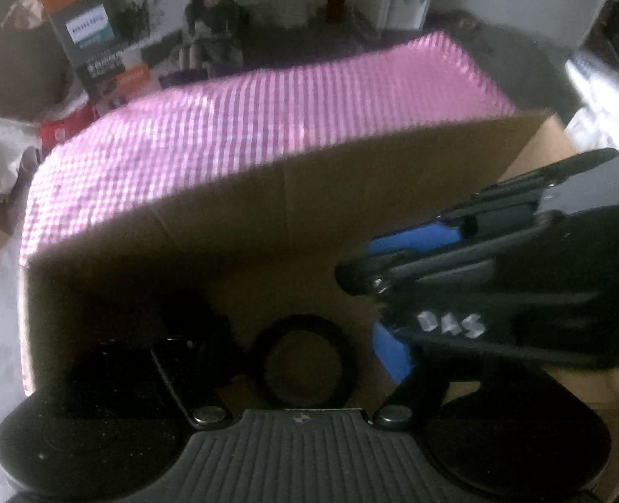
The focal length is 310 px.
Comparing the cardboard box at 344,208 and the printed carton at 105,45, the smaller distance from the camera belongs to the cardboard box.
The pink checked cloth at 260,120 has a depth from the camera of 27 centimetres.
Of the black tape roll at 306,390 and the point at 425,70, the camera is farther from the point at 425,70.
